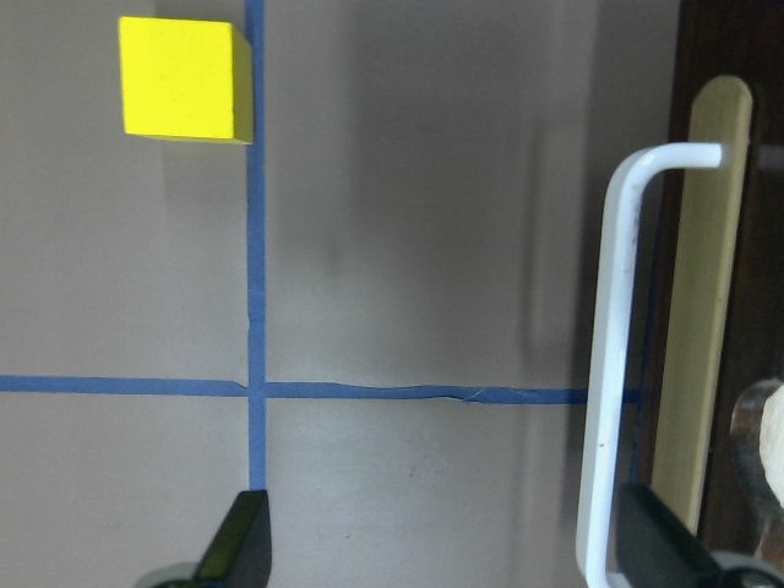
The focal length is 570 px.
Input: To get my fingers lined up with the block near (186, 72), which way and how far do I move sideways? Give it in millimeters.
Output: 108 left
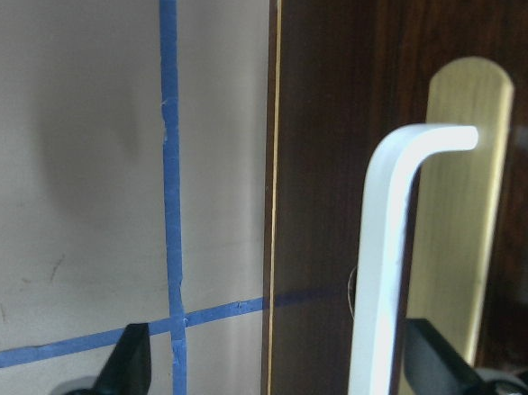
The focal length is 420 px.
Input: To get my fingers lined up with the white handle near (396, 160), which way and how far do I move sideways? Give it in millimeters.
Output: 33 right
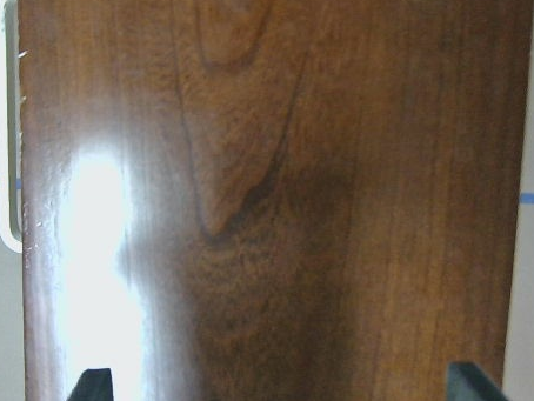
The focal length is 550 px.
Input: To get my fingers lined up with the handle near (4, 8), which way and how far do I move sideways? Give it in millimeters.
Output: 150 left
